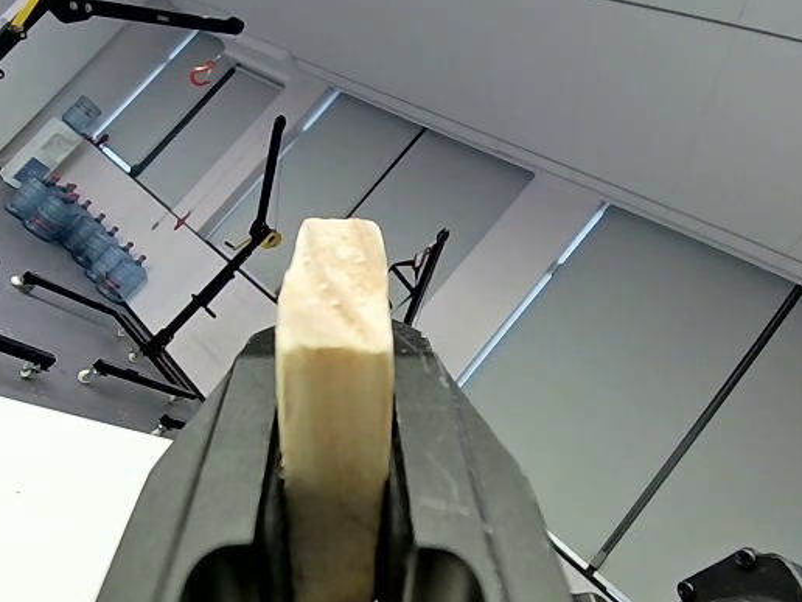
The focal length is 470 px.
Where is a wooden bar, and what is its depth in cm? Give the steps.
Position in the image: (334, 335)
Edges: (277, 419), (390, 419)
Apparent size = 390 - 277 = 113 px
Real size ≈ 1.4 cm
Depth = focal length · real size / apparent size = 470 · 1.4 / 113 = 5.8 cm
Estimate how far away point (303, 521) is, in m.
0.063
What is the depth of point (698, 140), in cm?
201.5
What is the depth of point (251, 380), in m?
0.070
